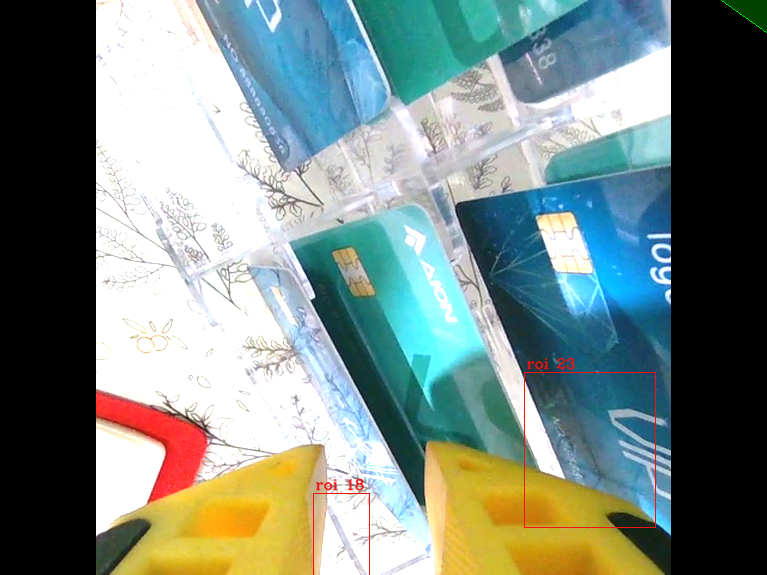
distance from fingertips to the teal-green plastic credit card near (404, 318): 3.1 cm
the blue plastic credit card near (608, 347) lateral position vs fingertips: right 3.9 cm
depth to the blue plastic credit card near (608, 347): 8.0 cm
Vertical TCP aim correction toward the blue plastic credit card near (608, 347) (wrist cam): up
